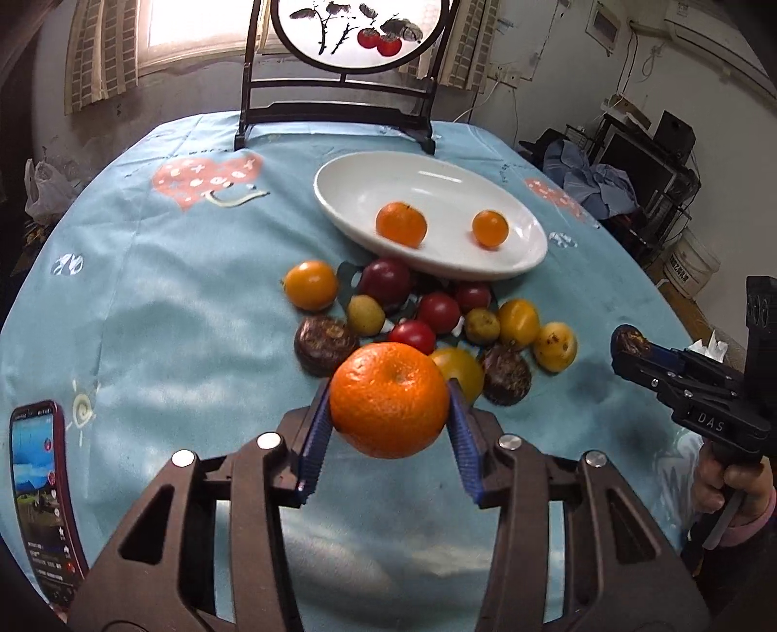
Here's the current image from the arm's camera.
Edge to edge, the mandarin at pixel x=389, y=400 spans 1.7 inches.
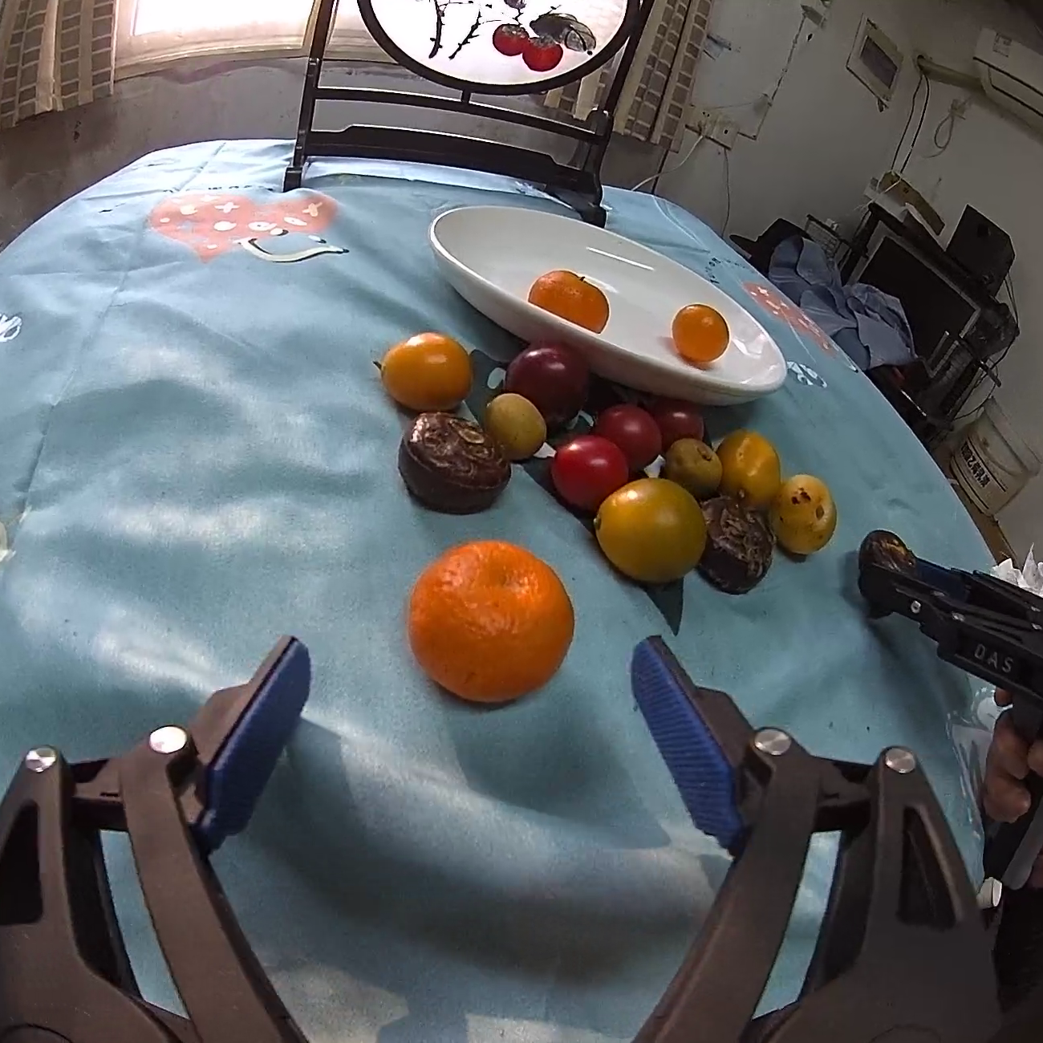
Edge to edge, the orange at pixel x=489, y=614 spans 1.7 inches.
